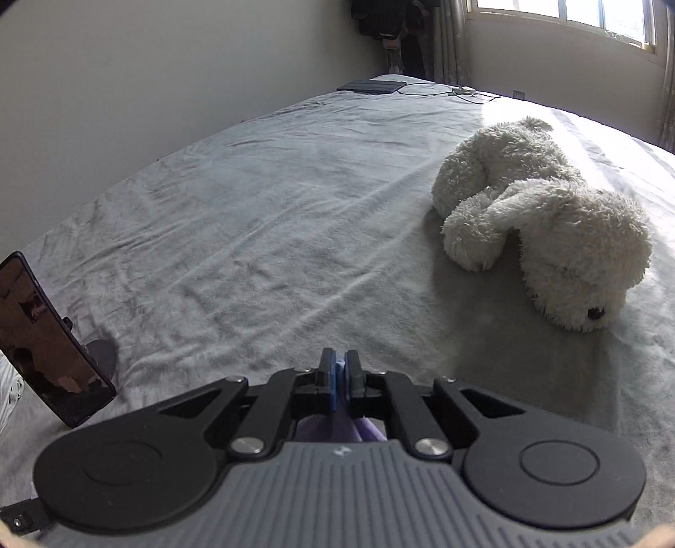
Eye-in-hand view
How much farther the point at column 371, row 120 is than the point at column 322, row 156 from the camera: 17 cm.
Measured from the camera, the white plush dog at column 544, row 219 is 20 cm away.
The camera sees the point at column 272, row 306 at a depth of 28 cm.
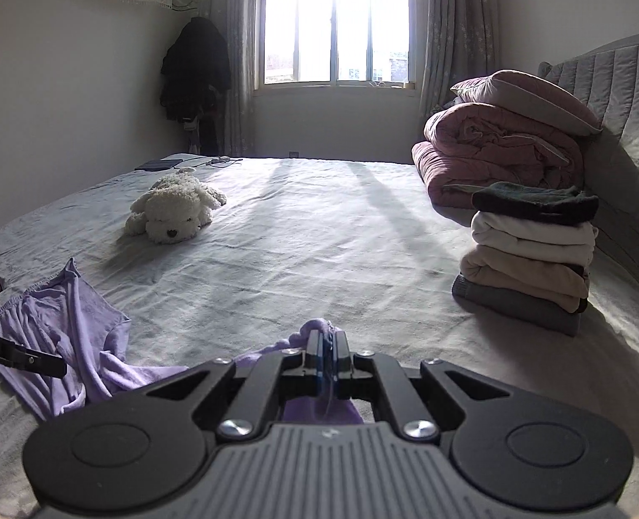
How much farther the point at column 187, row 27 is than the point at column 294, row 309 from the camera: 160 cm.
Measured from the camera, the purple garment at column 73, row 324 is 32 cm away.
The camera sees the point at column 270, row 403 at a depth of 7 cm.
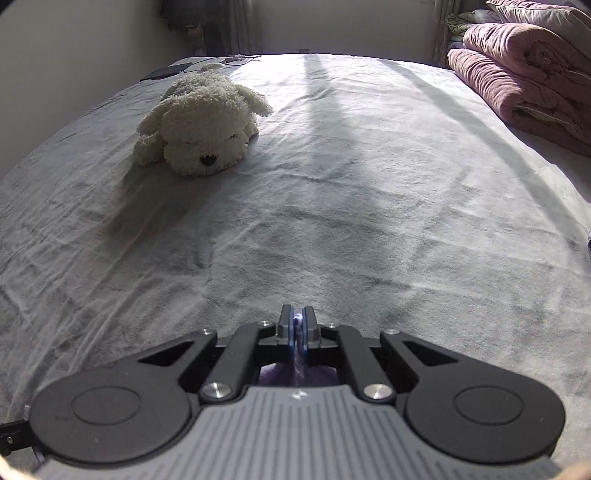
How much farther the white plush dog at column 203, row 125 is than the point at column 401, row 404 from the camera: 25 cm.
Measured from the camera, the point at column 438, row 266 is 22 cm away.
The camera sees the point at column 245, row 121 at a depth of 34 cm.
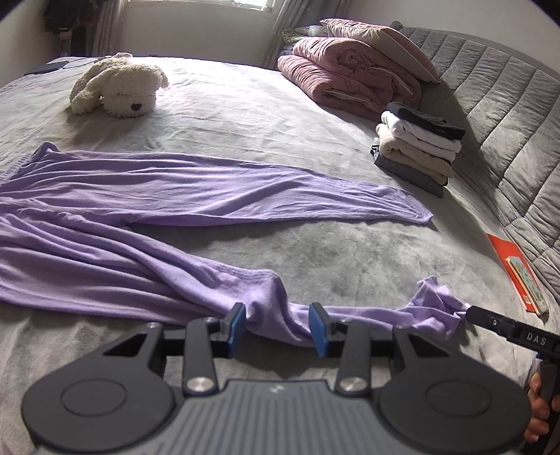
Measured from the camera, the grey bed at column 245, row 109 is 59 cm away.
The camera sees the point at column 246, row 344 at a depth of 19 cm.
